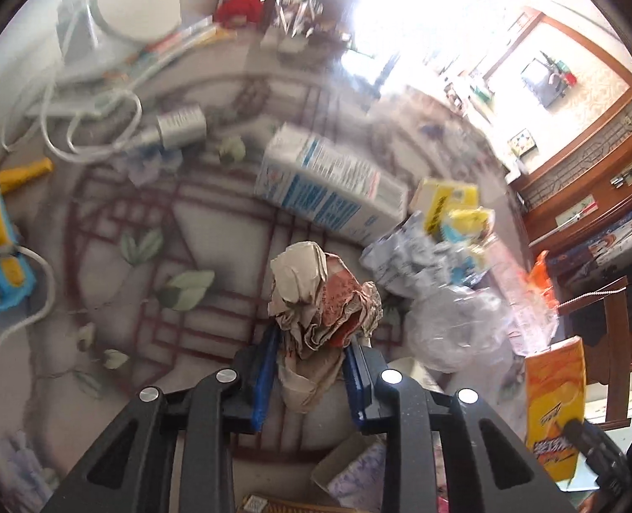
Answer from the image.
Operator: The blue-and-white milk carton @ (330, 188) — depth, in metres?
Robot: Estimated at 0.176m.
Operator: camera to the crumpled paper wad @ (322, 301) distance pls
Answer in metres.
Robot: It's roughly 0.096m from the lens.
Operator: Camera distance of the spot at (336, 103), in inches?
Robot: The camera is 12.4in from the spot at (336, 103).
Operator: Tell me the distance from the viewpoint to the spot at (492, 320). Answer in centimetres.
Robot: It's roughly 14.4cm from the lens.
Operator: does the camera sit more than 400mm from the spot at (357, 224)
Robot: No.
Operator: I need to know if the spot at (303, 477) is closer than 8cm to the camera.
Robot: No.
